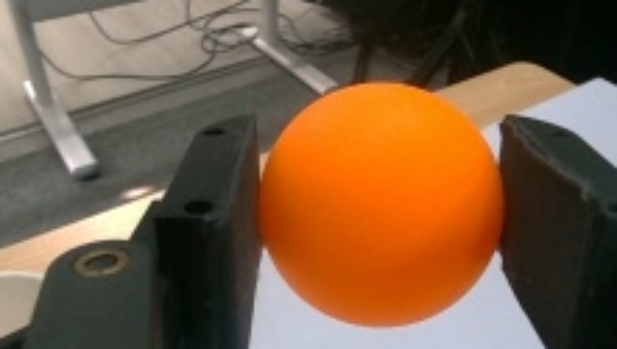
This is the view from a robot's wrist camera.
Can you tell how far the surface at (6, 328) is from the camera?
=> 0.24 meters.
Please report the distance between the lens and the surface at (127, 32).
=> 2.36 meters.
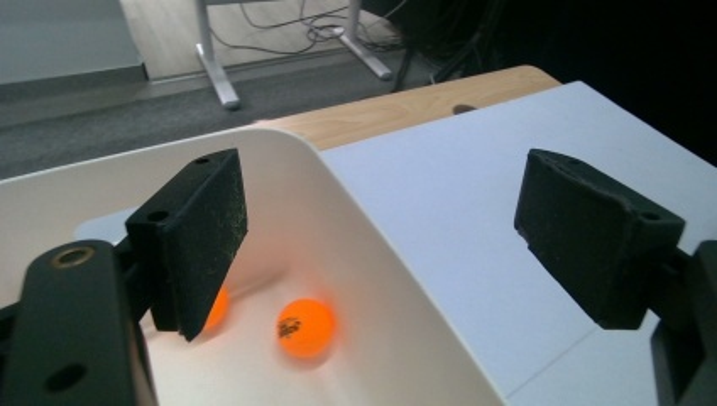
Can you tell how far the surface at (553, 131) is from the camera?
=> 0.53 meters.
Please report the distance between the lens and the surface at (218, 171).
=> 0.09 meters.
